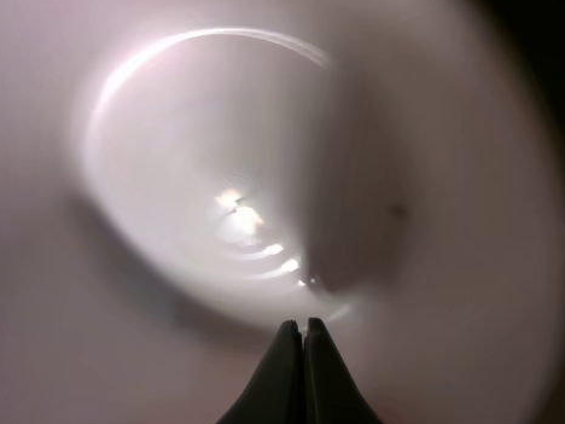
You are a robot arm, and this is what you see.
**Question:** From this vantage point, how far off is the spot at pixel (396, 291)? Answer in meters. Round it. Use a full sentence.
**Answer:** In camera coordinates, the spot at pixel (396, 291) has a depth of 0.11m.

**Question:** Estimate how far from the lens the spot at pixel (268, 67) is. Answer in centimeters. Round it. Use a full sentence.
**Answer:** From where the picture was taken, the spot at pixel (268, 67) is about 10cm away.

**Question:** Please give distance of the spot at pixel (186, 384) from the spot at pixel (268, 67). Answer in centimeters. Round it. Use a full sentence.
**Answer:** distance from the spot at pixel (186, 384) to the spot at pixel (268, 67) is roughly 10cm

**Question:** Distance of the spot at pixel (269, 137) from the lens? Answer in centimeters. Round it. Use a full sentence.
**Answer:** From the viewpoint of this photo, the spot at pixel (269, 137) is 10cm away.

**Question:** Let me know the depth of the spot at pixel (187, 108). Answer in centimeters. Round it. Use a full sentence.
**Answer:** From where the picture was taken, the spot at pixel (187, 108) is about 10cm away.

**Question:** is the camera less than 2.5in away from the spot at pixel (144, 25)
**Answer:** Nope

